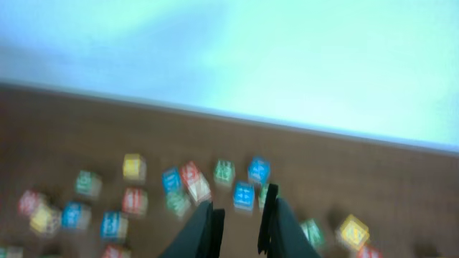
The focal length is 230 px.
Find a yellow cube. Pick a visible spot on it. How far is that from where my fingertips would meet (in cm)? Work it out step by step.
Where the fingertips would meet: pixel (226, 213), depth ≈ 9.5 cm
Yellow cube: pixel (353, 233), depth ≈ 34.1 cm
Ahead = object depth - fingertip depth = 34.1 - 9.5 = 24.6 cm
Right of the fingertips ≈ 18.6 cm
Down from the fingertips ≈ 12.2 cm
Straight-line distance = √(ahead² + right² + down²) = √(24.6² + 18.6² + 12.2²) = 33.2 cm
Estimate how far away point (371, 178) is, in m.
0.408
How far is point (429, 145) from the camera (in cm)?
42.1
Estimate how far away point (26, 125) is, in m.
0.573
